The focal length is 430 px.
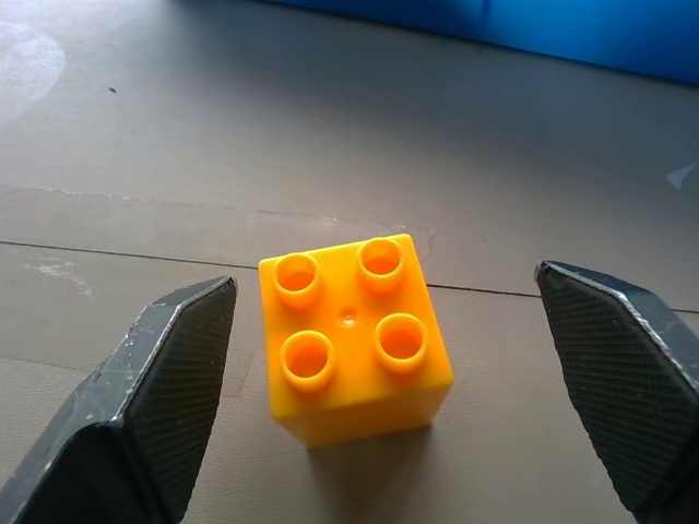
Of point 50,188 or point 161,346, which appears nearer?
point 161,346

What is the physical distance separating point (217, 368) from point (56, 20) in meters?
0.242

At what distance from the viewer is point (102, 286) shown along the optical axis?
139 mm

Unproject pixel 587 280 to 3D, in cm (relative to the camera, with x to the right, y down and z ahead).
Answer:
(4.4, 0.3, 8.0)

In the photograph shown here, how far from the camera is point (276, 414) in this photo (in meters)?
0.082

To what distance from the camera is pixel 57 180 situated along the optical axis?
16.6 centimetres

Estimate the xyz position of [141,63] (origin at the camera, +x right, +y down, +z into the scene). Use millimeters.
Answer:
(-99, -95, 204)

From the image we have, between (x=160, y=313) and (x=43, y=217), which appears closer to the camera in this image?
(x=160, y=313)

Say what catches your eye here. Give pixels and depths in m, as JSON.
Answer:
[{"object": "yellow cube", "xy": [352, 335], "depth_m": 0.088}]

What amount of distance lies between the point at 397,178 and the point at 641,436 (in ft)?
0.365

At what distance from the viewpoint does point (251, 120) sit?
178mm

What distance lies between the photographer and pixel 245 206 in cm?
15.3

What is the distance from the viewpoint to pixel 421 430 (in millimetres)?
109

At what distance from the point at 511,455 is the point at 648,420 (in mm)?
47

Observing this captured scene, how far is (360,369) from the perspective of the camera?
0.084m

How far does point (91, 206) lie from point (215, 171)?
47 millimetres

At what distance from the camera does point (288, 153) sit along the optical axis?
167 millimetres

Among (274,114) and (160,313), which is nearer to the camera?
(160,313)
